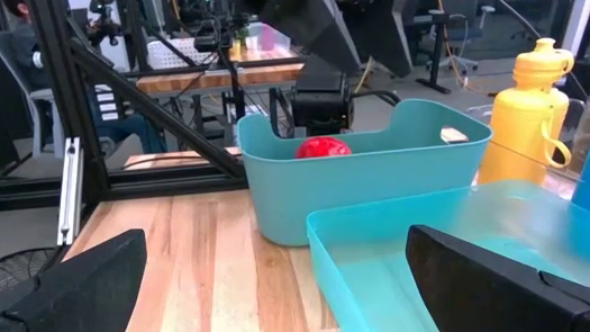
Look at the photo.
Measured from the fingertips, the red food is 36.1 cm away.
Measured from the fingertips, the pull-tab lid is 43.8 cm away.
